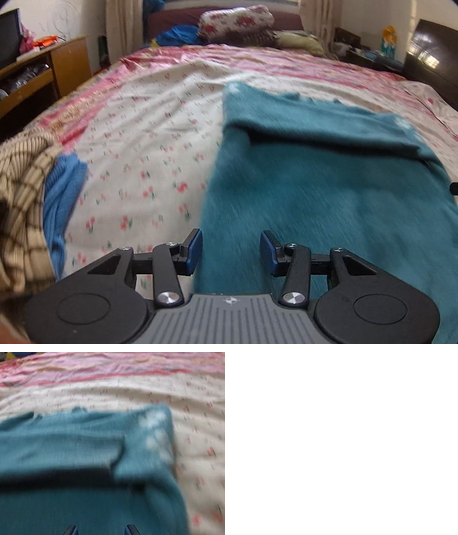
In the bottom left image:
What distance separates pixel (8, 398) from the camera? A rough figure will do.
62 cm.
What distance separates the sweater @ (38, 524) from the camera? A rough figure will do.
22 cm.
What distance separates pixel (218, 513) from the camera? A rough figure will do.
21 cm.
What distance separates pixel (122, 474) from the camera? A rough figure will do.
24 cm.
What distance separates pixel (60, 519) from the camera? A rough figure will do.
22 cm.
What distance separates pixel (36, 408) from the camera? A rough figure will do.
52 cm.
